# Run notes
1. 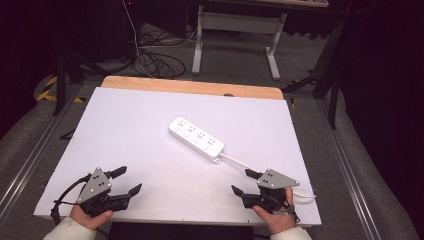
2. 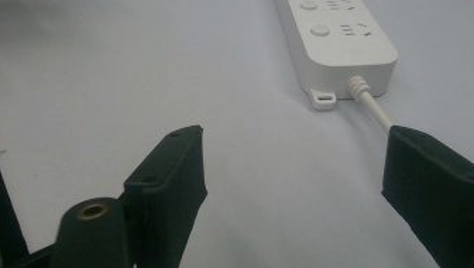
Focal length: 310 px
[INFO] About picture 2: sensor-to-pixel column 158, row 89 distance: 24 centimeters.
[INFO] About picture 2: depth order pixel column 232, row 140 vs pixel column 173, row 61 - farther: Pixel column 173, row 61.
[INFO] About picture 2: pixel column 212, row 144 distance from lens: 20 centimeters.
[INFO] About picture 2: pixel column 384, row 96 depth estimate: 23 centimeters.
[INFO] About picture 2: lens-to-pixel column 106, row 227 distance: 6 centimeters.
